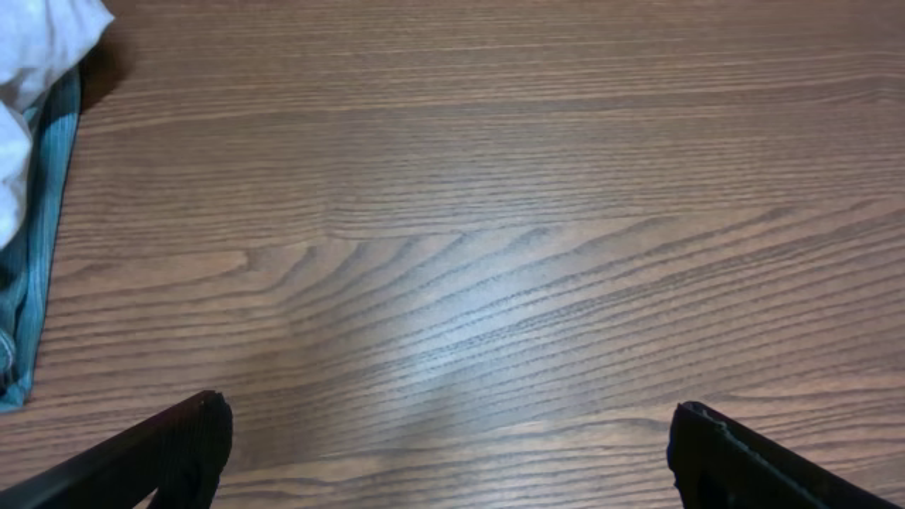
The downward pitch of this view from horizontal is 75°.
